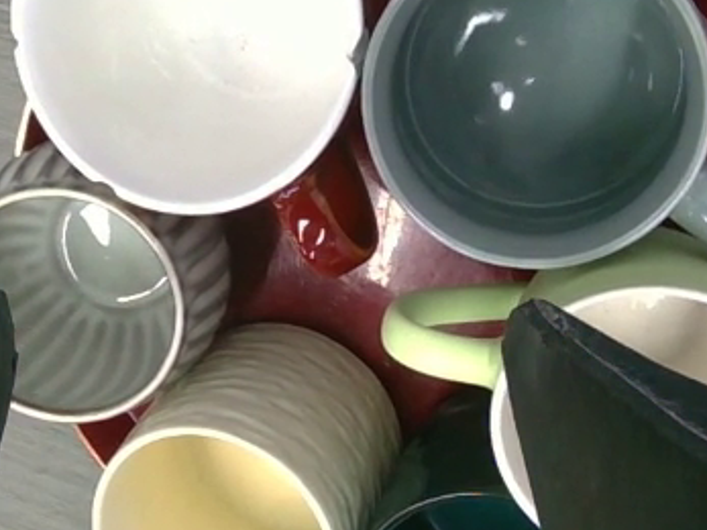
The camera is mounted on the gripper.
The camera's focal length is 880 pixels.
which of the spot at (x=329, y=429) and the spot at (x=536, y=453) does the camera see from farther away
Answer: The spot at (x=329, y=429)
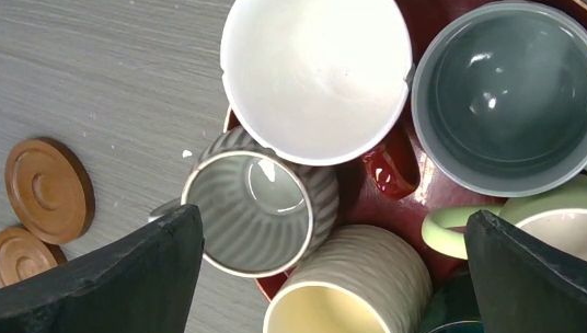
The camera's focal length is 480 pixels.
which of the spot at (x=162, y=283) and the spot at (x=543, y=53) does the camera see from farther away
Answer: The spot at (x=543, y=53)
